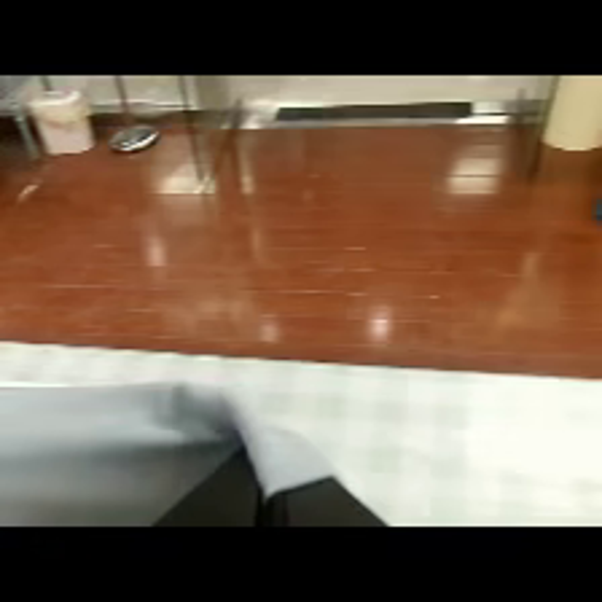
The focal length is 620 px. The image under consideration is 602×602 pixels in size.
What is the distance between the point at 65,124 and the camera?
1290 millimetres

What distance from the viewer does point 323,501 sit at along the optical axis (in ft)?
0.473

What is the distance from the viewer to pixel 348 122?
1.219 metres

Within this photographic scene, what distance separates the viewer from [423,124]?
1180 millimetres
